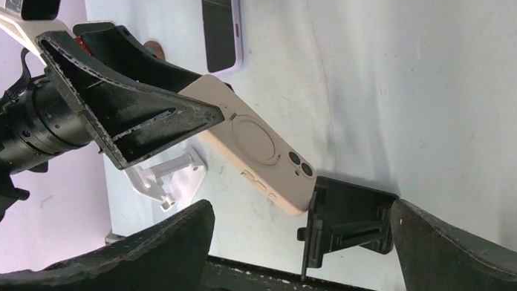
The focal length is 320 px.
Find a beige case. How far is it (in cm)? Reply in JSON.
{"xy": [243, 138], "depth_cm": 28.0}
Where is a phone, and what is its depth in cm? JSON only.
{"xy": [223, 2], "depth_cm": 46.9}
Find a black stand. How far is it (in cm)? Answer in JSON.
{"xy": [348, 211], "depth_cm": 36.4}
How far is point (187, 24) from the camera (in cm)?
54.0
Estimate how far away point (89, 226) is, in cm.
80.9
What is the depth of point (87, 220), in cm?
80.5
